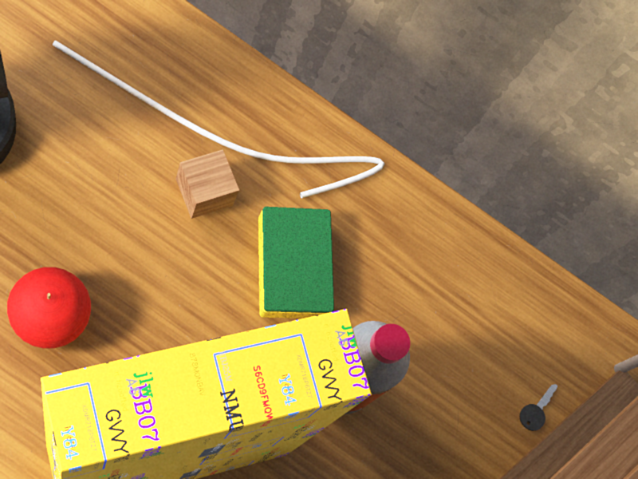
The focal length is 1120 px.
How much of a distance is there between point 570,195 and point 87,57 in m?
0.76

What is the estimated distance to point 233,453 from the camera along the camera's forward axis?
34.16 inches

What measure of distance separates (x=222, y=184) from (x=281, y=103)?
0.13 m

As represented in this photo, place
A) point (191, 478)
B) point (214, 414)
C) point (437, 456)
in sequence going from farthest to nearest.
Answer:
point (437, 456)
point (191, 478)
point (214, 414)

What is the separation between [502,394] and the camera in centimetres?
108.2

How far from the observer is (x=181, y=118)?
1.09 meters

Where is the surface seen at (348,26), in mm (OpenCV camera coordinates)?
(42, -295, 1560)

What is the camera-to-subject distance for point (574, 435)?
107.4 cm

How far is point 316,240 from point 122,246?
0.18 m

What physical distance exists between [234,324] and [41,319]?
184mm

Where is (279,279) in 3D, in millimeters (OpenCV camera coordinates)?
(-37, 37, 1039)

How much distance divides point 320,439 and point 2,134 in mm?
401

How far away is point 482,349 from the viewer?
1.09 meters

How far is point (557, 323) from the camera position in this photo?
1.12m

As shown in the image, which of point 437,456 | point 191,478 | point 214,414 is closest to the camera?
point 214,414

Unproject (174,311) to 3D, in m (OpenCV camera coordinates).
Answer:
(-0.134, 0.067, 1.038)

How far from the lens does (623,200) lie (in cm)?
152.0

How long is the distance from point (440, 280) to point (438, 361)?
8.1 cm

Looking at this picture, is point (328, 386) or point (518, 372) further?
point (518, 372)

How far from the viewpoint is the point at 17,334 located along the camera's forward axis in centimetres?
96.9

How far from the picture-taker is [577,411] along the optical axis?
1082mm

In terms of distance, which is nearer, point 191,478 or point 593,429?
point 191,478
